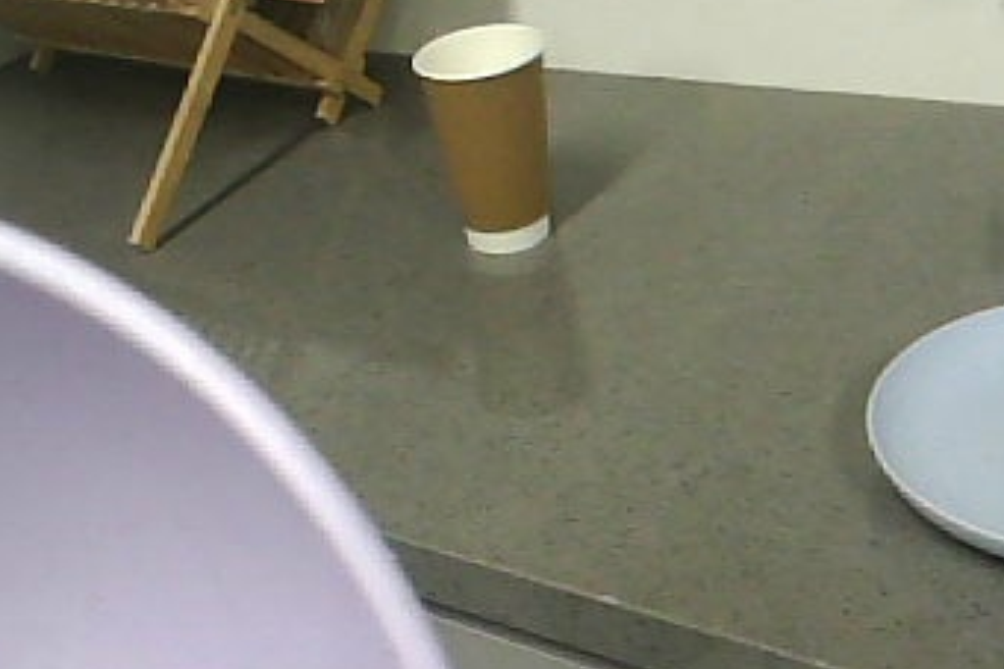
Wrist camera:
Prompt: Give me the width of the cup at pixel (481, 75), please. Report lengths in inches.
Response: Measured across, the cup at pixel (481, 75) comes to 2.8 inches.

